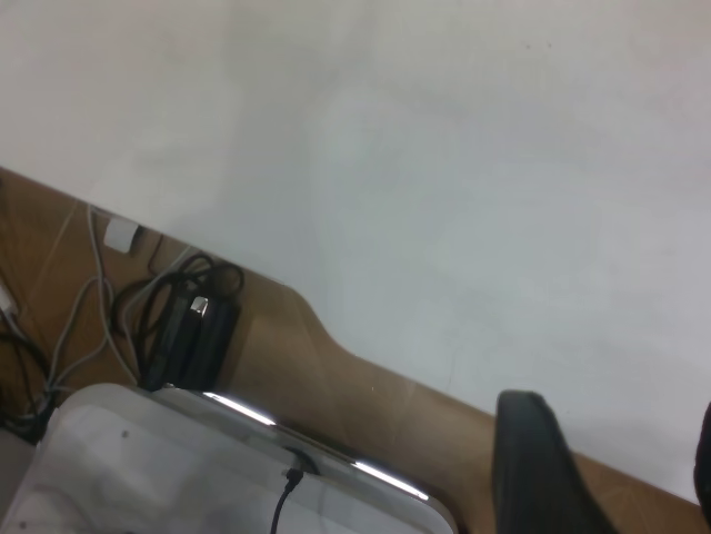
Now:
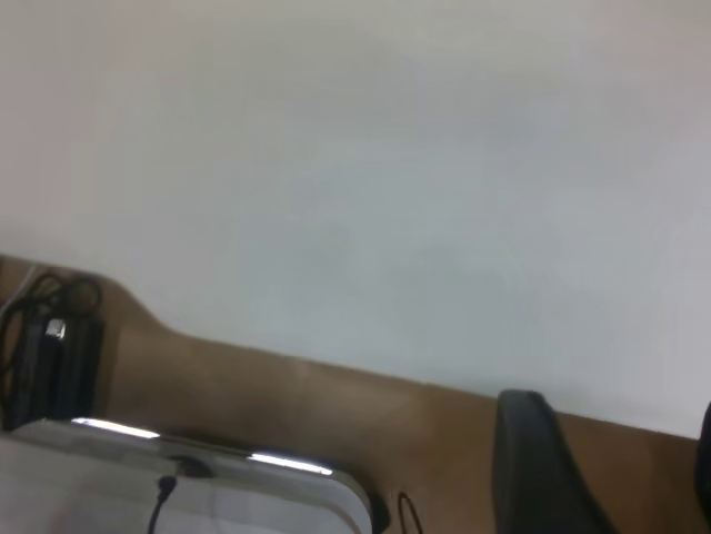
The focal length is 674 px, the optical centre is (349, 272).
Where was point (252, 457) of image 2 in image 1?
[356, 465]
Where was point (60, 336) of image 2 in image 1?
[201, 313]
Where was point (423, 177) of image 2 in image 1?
[594, 251]
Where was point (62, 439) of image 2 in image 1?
[196, 410]
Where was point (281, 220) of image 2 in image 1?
[451, 267]
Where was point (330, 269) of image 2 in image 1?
[489, 320]
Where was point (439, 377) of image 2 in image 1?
[576, 442]
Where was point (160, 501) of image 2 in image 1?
[287, 491]
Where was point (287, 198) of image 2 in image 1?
[460, 248]
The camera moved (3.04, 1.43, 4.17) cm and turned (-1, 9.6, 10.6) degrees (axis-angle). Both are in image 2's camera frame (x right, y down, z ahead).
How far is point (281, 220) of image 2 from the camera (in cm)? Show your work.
In image 1: (451, 267)
Lens distortion: small
With the camera's turn undone = (451, 267) rotated by (1, -9.6, -10.6) degrees = (334, 247)
Disparity in x = 334 - 281 = 53 px
Pixels from centre = 334 - 349 = -15 px
Depth = (focal length × move right - pixels from centre × move ahead) / disparity = (674 × 3.04 - (-15) × 4.17) / 53 = (2048.96 - (-62.55)) / 53 = 2111.51 / 53 = 39.8 cm
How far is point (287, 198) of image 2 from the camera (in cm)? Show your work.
In image 1: (460, 248)
Lens distortion: small
With the camera's turn undone = (460, 248) rotated by (1, -9.6, -10.6) degrees = (339, 227)
Disparity in x = 339 - 287 = 52 px
Pixels from centre = 339 - 349 = -10 px
Depth = (focal length × move right - pixels from centre × move ahead) / disparity = (674 × 3.04 - (-10) × 4.17) / 52 = (2048.96 - (-41.7)) / 52 = 2090.66 / 52 = 40.2 cm
